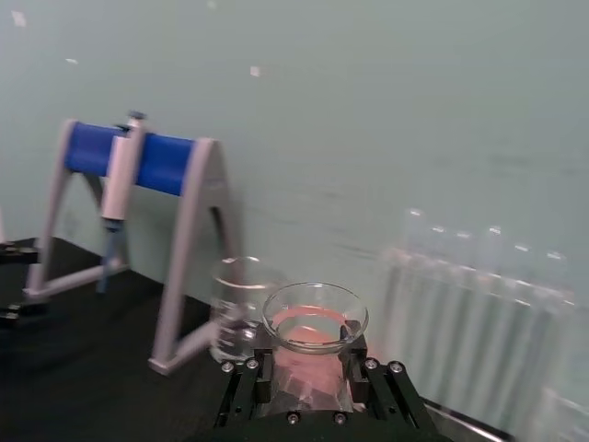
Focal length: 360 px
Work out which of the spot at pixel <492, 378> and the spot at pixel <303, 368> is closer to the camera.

The spot at pixel <303, 368>.

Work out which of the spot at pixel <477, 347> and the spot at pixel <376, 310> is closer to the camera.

The spot at pixel <477, 347>.

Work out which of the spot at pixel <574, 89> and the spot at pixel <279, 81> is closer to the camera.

The spot at pixel <574, 89>.

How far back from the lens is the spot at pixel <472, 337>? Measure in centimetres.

About 38 cm.

